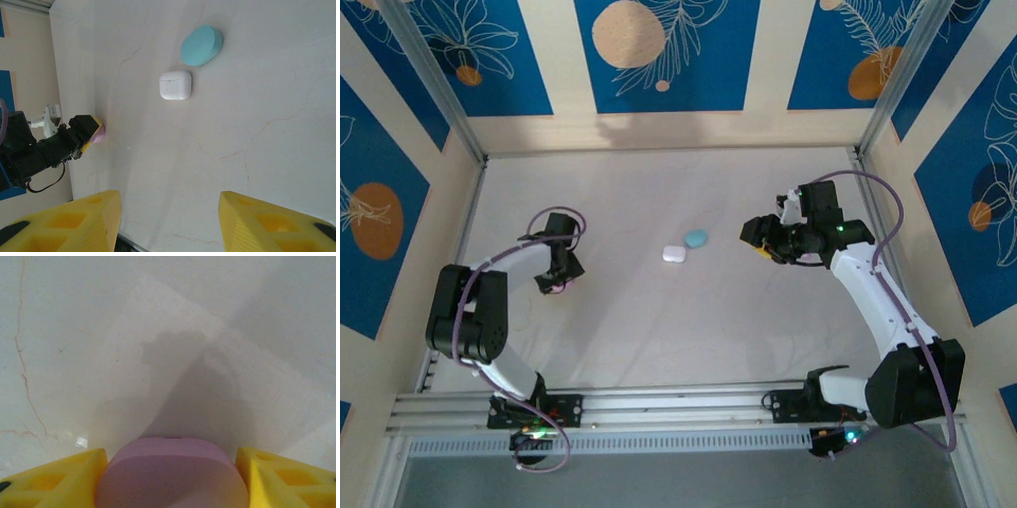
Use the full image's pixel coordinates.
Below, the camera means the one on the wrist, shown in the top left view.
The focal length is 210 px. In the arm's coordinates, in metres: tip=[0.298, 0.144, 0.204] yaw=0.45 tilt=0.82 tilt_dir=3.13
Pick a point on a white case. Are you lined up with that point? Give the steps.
White case: pixel (176, 85)
Spot straight below the gripper: (287, 140)
Offset right in the image ≈ -0.148 m
Offset up in the image ≈ 0.065 m
Image right, in the arm's axes = (cos(yaw), sin(yaw)) = (cos(0.45), sin(0.45)) = (0.900, 0.435)
Image up, in the arm's axes = (-sin(yaw), cos(yaw)) = (-0.435, 0.900)
Move = offset right * image right + offset up * image up = -0.148 * (0.900, 0.435) + 0.065 * (-0.435, 0.900) = (-0.161, -0.006) m
Target = tip + move = (0.298, 0.144) + (-0.161, -0.006) = (0.137, 0.138) m
Length of the move = sqrt((-0.161)^2 + (-0.006)^2) = 0.161 m
Lined up (within 0.02 m)? 0.161 >= 0.02, so no
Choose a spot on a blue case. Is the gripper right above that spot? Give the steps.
Blue case: pixel (201, 45)
Spot straight below the gripper: (287, 140)
Offset right in the image ≈ -0.100 m
Offset up in the image ≈ 0.114 m
Image right, in the arm's axes = (cos(yaw), sin(yaw)) = (cos(0.45), sin(0.45)) = (0.900, 0.435)
Image up, in the arm's axes = (-sin(yaw), cos(yaw)) = (-0.435, 0.900)
Move = offset right * image right + offset up * image up = -0.100 * (0.900, 0.435) + 0.114 * (-0.435, 0.900) = (-0.140, 0.059) m
Target = tip + move = (0.298, 0.144) + (-0.140, 0.059) = (0.158, 0.203) m
Length of the move = sqrt((-0.140)^2 + 0.059^2) = 0.152 m
Lined up (within 0.02 m)? 0.152 >= 0.02, so no
